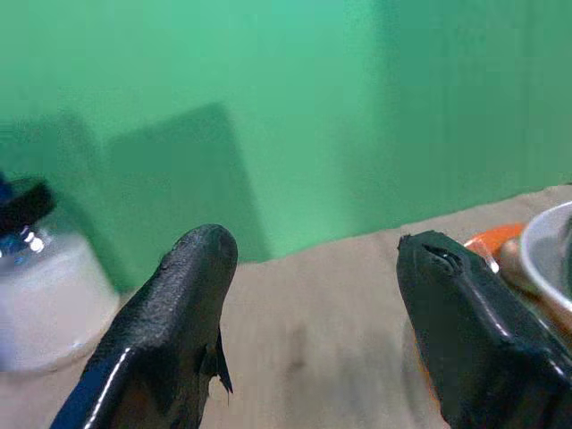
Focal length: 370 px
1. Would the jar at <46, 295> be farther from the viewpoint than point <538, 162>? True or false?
False.
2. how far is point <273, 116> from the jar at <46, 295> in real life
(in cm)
26.4 centimetres.
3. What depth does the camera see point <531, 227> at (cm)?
26.0 centimetres.
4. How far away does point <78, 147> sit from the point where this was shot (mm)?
354 millimetres.
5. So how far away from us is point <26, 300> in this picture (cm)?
31.3 centimetres.
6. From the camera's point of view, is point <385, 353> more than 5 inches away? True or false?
True.
